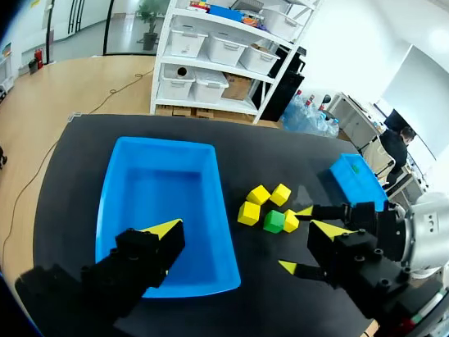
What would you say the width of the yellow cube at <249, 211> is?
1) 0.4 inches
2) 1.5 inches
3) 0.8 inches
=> 2)
